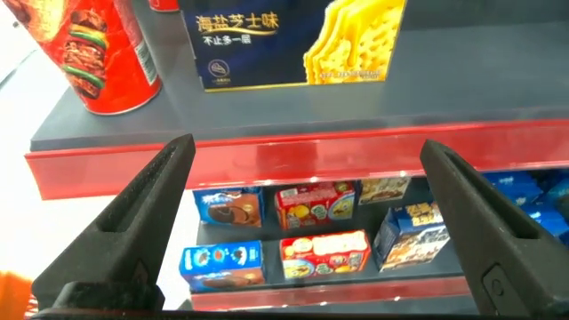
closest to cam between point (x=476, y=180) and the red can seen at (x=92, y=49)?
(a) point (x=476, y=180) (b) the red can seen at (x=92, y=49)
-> (a)
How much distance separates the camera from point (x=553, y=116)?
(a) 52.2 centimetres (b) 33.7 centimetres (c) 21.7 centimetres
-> (c)
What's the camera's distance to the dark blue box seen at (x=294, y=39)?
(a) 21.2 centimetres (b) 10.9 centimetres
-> (a)
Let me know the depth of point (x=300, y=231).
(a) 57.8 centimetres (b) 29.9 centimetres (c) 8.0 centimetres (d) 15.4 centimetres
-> (a)
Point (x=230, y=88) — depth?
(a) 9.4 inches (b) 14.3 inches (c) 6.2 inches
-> (a)
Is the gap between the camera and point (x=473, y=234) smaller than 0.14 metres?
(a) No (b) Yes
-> (b)
